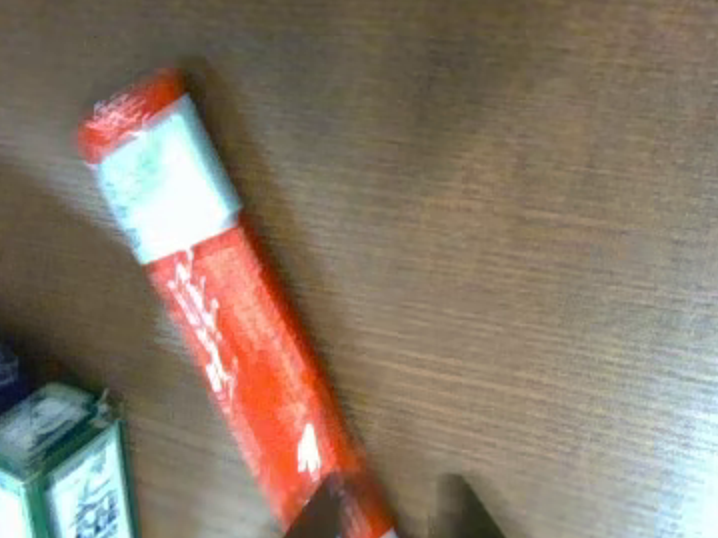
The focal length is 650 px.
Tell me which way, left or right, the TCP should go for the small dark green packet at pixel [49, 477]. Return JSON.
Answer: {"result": "left"}
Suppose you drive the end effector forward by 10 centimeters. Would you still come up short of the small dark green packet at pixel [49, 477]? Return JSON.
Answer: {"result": false}
